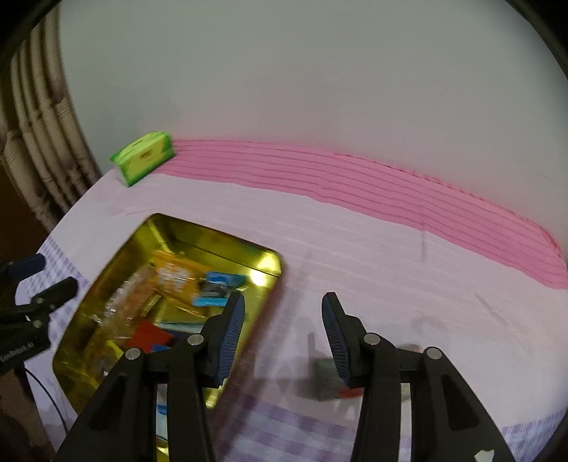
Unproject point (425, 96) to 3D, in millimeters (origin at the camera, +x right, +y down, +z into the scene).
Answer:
(213, -219, 219)

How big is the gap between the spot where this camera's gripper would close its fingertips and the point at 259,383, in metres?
0.088

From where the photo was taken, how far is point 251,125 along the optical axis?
1.257 feet

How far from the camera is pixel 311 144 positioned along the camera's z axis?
369 millimetres

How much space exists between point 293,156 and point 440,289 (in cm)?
30.6

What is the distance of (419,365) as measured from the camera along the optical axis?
0.062 m

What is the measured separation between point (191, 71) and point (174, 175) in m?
0.231

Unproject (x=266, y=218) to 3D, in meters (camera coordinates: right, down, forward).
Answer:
(-0.020, -0.032, 0.274)

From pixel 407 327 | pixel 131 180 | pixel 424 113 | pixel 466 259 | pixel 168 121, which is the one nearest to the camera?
pixel 407 327

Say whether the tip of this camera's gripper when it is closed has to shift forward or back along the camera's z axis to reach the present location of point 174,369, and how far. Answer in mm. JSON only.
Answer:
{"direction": "back", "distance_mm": 70}

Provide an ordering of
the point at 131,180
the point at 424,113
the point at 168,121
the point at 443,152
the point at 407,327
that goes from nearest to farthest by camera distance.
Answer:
the point at 407,327, the point at 424,113, the point at 443,152, the point at 131,180, the point at 168,121

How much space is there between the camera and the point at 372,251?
23.2 centimetres

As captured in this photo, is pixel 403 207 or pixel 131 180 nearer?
pixel 403 207

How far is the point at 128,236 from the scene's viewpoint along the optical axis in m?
0.273

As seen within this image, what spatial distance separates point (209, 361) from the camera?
0.223ft

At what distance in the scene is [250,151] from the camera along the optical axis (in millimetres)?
382

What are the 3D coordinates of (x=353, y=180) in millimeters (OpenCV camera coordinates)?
(108, -97, 314)

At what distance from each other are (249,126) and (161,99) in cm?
25.9

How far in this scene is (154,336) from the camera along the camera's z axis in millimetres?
162

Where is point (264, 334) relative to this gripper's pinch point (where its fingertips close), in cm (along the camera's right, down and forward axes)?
(-1.8, 4.5, 5.5)

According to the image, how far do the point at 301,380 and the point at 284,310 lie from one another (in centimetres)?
6.7

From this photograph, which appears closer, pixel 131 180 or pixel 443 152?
pixel 443 152

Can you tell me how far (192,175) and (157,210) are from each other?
9.5 centimetres

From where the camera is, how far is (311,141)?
36.6cm

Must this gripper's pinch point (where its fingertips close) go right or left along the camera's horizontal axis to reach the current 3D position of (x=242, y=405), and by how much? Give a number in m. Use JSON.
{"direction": "left", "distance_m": 0.034}

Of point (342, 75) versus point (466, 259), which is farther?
point (342, 75)

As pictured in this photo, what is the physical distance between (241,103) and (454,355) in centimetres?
49.8
